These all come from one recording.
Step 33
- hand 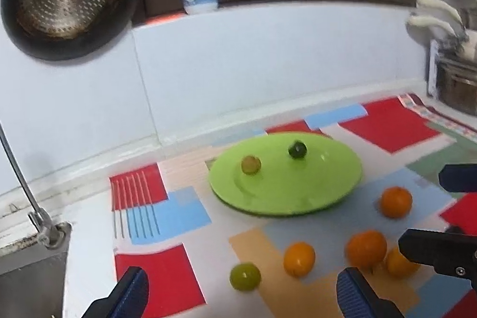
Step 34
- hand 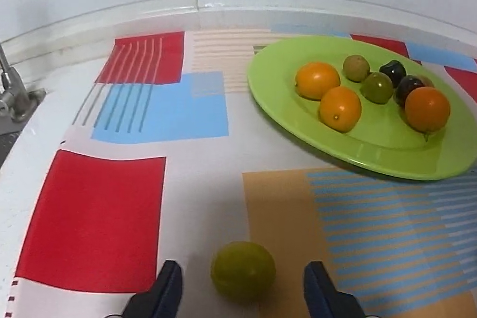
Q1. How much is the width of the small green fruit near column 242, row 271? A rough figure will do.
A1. 3 centimeters

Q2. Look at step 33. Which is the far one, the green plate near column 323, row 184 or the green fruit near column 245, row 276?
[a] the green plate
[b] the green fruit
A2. [a]

